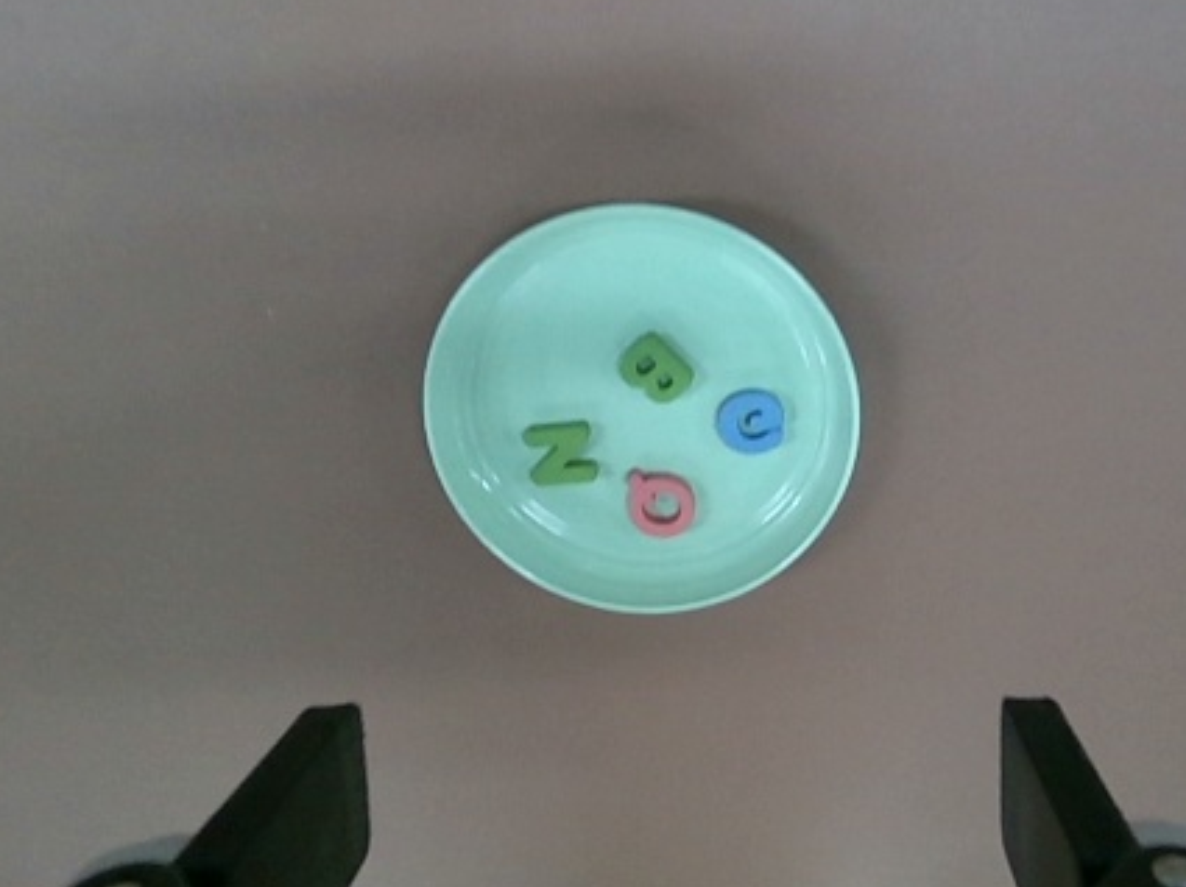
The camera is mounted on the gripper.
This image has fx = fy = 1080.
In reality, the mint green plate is 7.8 in wide.
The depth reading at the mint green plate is 20.2 in.
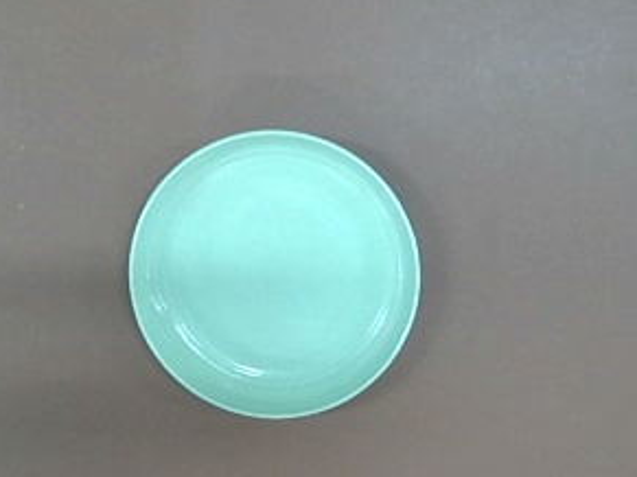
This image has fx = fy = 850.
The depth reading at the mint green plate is 23.4 in.
